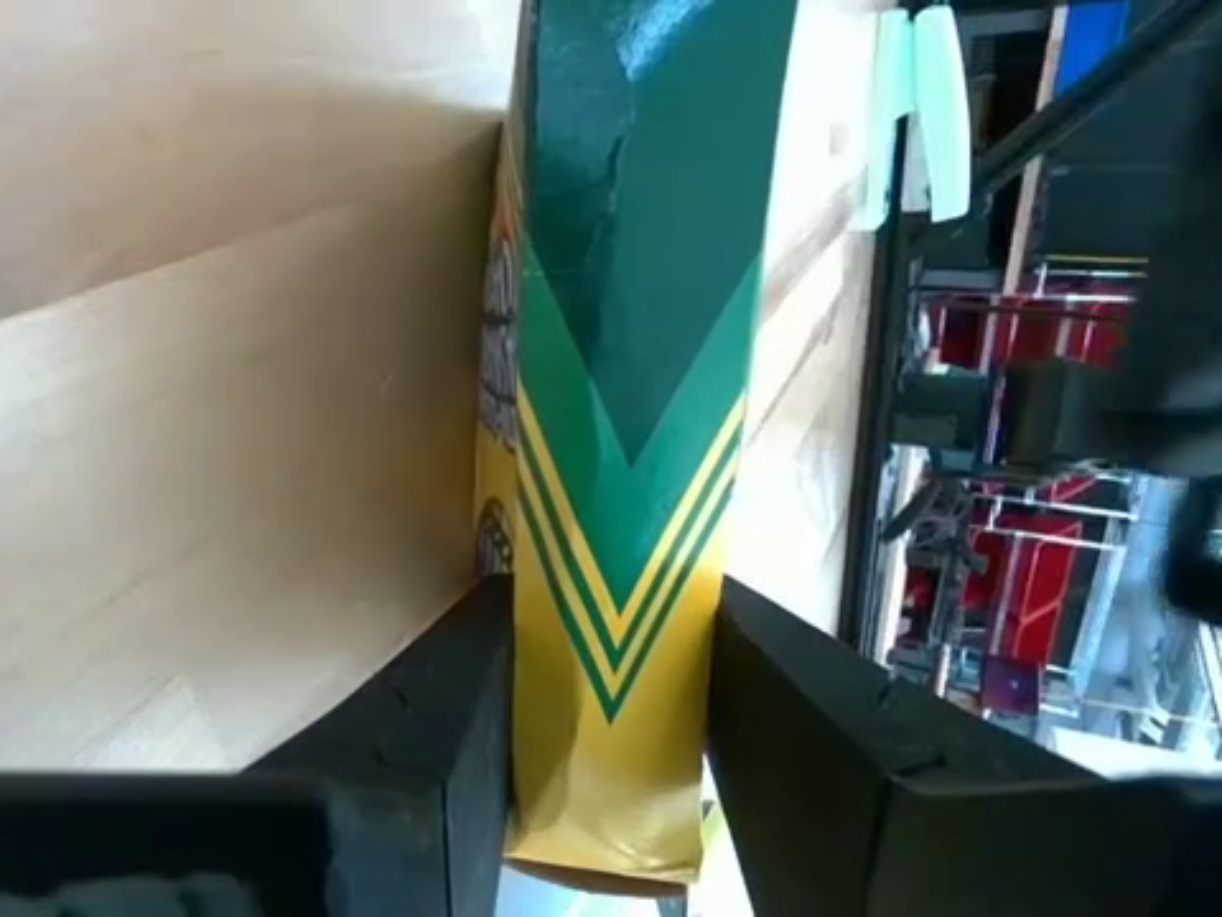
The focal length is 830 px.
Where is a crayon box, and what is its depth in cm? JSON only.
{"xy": [632, 383], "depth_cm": 8.7}
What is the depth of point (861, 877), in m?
0.062
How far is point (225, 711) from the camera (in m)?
0.106
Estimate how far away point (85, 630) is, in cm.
8.7
